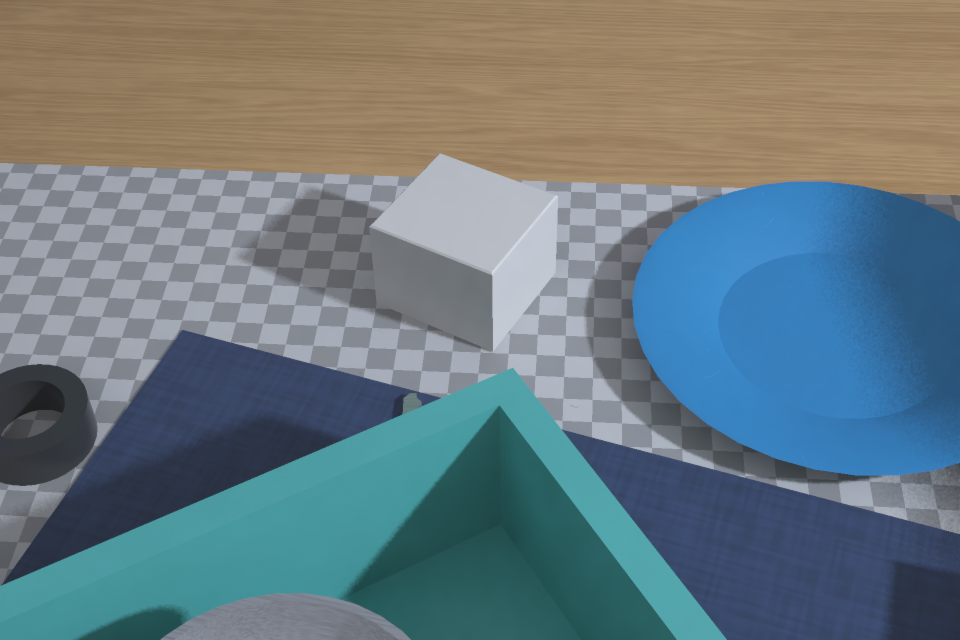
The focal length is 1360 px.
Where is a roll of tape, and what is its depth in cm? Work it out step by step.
Pixel: (55, 441)
Edges: (48, 365), (48, 481)
Apparent size = 481 − 365 = 116 px
Physical size ≈ 5.2 cm
Distance = focal length × physical size / apparent size = 1360 × 5.2 / 116 = 61.0 cm
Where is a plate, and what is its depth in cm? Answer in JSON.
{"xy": [812, 324], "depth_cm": 61.5}
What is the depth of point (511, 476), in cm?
50.7
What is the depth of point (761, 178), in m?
1.653
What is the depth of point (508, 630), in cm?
50.7
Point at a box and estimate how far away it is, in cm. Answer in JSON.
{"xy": [465, 250], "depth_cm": 58.7}
